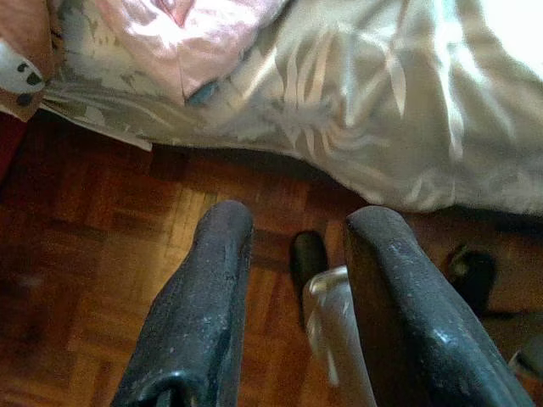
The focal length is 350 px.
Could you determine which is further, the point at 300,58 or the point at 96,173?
the point at 96,173

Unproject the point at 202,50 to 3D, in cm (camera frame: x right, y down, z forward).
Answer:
(-5.6, -11.7, 25.8)

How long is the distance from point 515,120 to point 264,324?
21.89 inches

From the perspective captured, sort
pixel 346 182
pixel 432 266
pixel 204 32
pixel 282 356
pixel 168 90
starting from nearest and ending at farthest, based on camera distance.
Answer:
pixel 432 266 < pixel 204 32 < pixel 168 90 < pixel 346 182 < pixel 282 356

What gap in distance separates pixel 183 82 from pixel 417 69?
0.185 metres

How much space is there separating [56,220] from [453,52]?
772 millimetres

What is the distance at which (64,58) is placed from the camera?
303 mm

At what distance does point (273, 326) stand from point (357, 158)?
444 millimetres

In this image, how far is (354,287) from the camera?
0.320ft

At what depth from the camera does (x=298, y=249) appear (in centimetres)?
67.1

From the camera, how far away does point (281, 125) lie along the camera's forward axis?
0.346 metres

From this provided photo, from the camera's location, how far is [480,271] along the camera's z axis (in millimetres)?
670

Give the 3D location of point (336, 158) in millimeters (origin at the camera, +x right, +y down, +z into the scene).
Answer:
(65, -49, 365)

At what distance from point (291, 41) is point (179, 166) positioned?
0.478 m

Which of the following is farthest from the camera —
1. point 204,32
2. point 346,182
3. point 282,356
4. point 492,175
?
point 282,356

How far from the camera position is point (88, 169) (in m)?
0.712

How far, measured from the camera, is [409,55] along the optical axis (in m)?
0.259

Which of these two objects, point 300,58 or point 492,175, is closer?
point 300,58

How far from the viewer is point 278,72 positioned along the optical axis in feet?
0.916

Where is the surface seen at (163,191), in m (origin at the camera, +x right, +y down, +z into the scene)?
(-0.230, -0.027, 0.700)

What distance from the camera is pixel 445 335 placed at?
5.5cm

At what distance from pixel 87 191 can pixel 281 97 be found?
58.1 centimetres
